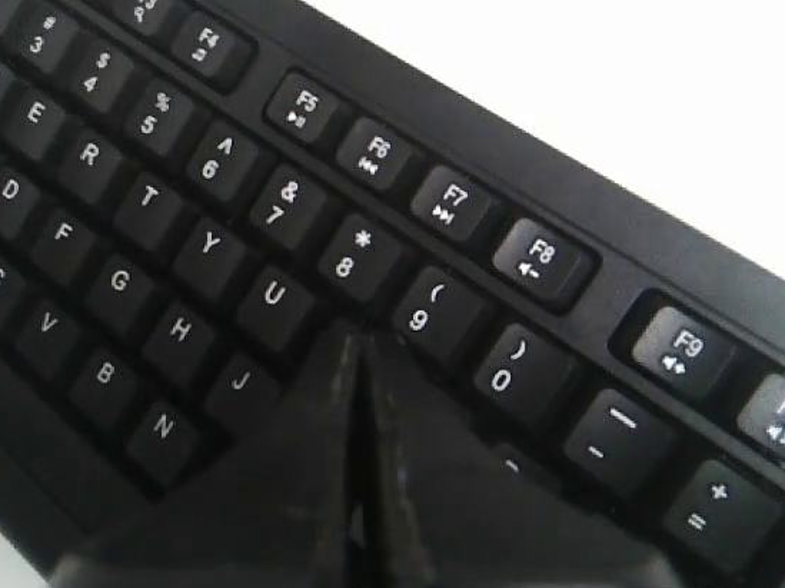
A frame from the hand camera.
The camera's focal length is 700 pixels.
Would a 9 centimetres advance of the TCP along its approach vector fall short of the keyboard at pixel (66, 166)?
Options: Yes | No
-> No
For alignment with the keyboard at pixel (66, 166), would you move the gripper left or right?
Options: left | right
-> left
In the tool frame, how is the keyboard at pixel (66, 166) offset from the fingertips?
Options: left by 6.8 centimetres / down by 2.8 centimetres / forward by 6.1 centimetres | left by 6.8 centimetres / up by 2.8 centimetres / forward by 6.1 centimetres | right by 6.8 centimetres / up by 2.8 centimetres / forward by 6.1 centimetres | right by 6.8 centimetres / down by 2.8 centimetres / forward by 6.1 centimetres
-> left by 6.8 centimetres / up by 2.8 centimetres / forward by 6.1 centimetres
